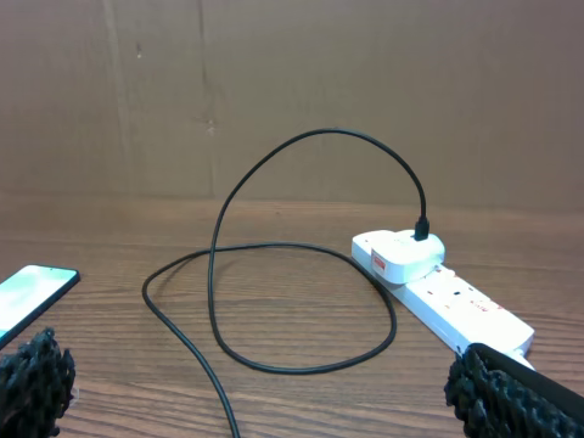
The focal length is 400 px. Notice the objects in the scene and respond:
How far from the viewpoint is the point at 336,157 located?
609 mm

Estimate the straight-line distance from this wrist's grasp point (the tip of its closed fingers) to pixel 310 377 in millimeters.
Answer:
247

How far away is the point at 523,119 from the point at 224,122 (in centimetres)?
42.9

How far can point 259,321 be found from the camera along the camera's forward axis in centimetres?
38.1

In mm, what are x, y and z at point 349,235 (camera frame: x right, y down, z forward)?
(77, 22, 539)

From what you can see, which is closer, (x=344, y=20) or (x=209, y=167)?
(x=344, y=20)

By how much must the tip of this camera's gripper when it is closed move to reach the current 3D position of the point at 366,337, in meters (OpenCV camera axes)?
(0.073, 0.074, 0.269)

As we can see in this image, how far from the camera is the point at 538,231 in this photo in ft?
1.804

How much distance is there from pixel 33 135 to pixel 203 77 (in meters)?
0.313

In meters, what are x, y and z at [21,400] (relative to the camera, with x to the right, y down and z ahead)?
(-0.052, 0.035, 0.072)

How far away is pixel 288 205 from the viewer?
0.625m

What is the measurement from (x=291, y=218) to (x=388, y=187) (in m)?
0.164

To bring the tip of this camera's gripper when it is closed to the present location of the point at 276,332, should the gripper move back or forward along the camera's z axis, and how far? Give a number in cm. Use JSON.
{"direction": "forward", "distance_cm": 27.3}

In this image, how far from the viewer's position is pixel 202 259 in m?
0.480

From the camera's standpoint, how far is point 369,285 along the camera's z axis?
435 millimetres

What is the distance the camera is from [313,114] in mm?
586

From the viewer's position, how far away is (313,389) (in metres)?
0.311

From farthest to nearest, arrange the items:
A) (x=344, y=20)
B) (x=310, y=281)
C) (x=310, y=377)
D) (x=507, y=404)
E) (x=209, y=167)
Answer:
(x=209, y=167) > (x=344, y=20) > (x=310, y=281) > (x=310, y=377) > (x=507, y=404)

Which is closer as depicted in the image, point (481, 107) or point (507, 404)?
point (507, 404)

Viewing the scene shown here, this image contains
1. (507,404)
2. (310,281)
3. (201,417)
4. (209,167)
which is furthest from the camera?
(209,167)

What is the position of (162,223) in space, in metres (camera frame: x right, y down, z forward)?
(-0.189, 0.006, 0.565)

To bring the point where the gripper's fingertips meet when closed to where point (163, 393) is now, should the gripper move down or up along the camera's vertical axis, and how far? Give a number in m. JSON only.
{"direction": "down", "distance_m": 0.102}

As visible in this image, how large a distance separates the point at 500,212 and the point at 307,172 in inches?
11.63

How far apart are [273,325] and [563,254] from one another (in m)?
0.375

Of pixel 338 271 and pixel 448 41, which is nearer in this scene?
pixel 338 271

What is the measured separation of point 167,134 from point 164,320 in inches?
14.08

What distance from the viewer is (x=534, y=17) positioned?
20.23 inches
